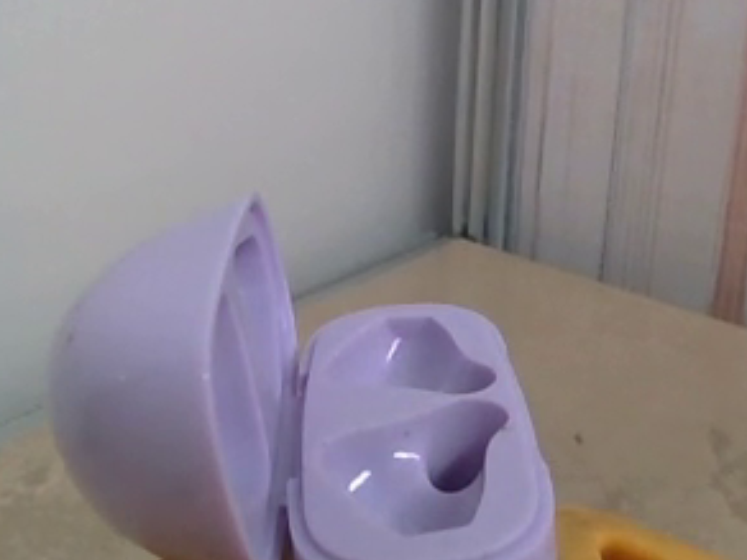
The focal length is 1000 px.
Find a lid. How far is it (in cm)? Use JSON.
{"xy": [172, 356], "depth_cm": 6.9}
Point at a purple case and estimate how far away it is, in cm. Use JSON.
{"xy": [385, 451], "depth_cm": 8.1}
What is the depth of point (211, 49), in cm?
75.6
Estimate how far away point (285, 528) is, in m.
0.079
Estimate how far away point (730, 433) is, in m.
0.617
